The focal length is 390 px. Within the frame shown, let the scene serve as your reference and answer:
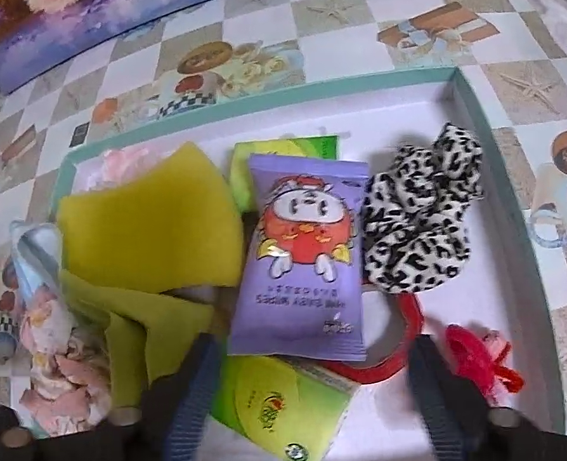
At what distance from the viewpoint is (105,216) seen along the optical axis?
0.179 m

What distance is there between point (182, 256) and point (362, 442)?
0.128 meters

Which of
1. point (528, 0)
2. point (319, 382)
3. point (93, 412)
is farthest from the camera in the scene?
point (528, 0)

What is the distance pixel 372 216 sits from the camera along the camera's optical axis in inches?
7.53

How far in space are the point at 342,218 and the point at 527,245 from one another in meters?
0.099

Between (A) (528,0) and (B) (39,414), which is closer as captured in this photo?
(B) (39,414)

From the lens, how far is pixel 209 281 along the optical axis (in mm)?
183

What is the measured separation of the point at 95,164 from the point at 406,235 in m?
0.231

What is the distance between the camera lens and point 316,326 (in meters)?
0.173

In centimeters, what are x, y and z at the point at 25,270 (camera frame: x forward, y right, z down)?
(18.4, -14.6, 2.2)

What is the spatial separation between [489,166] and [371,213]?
80mm

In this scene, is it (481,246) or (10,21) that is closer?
(481,246)

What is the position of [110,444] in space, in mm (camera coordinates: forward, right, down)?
(66, -37, 44)

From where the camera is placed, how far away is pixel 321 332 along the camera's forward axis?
0.172 m

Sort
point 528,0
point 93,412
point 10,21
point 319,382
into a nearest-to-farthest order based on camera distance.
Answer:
point 319,382 → point 93,412 → point 528,0 → point 10,21

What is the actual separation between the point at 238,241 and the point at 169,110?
0.554 feet

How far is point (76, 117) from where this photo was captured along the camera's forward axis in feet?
1.105

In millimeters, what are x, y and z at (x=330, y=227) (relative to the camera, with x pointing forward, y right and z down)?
(181, 22, -2)

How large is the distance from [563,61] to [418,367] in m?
0.289

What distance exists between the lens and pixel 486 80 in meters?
0.241

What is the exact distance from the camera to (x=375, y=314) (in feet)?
0.643

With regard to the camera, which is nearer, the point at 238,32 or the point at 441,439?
the point at 441,439

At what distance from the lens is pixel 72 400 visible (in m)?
0.172
